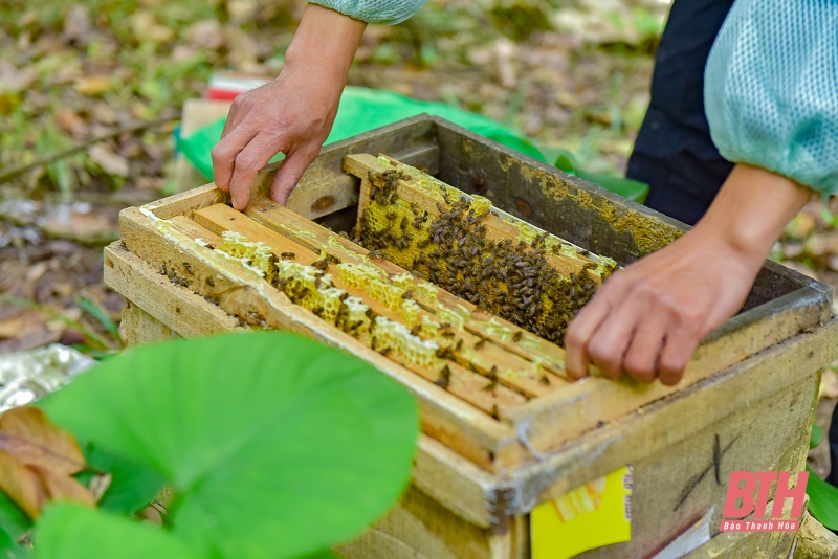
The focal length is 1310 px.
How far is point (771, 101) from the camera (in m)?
1.109
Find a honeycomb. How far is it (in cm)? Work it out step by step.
Pixel: (477, 254)
Opposite edges: (370, 202), (581, 305)
Span in the image = √((581 − 370)² + (305 − 202)²) = 235 px
Physical span ≈ 25.0 cm
Distance = focal length × physical span / span in the image = 1310 × 25.0 / 235 = 139.4 cm
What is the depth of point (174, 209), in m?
1.370
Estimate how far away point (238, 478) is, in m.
0.981
